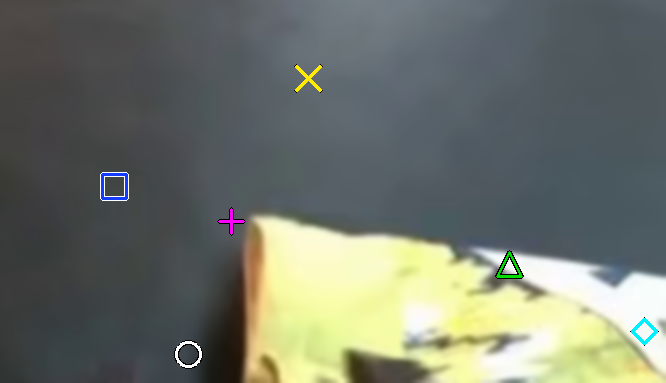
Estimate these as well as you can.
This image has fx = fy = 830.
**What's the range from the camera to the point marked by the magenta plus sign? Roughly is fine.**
33 cm

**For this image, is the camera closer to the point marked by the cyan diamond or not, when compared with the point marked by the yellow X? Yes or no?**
Yes

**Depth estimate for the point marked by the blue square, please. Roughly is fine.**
32 cm

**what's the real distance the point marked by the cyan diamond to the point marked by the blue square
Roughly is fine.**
20 cm

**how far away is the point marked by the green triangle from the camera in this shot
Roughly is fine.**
31 cm

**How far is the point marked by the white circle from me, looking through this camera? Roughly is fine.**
27 cm

